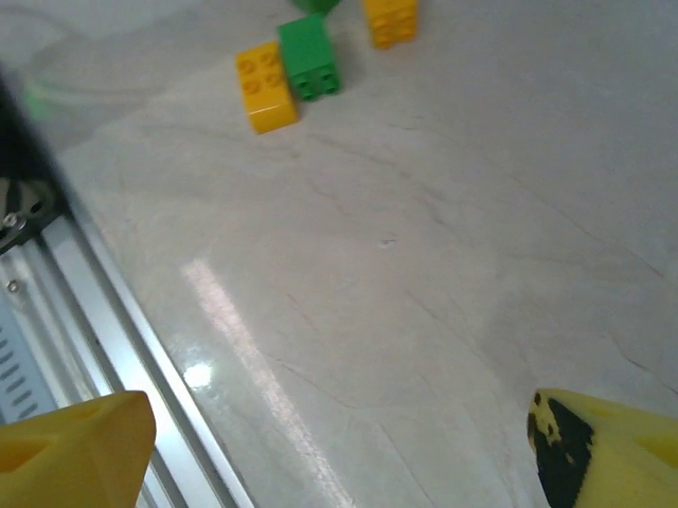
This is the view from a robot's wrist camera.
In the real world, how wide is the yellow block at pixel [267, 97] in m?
0.030
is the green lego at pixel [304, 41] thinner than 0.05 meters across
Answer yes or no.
Yes.
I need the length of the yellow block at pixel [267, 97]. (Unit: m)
0.058
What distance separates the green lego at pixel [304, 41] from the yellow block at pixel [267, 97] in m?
0.043
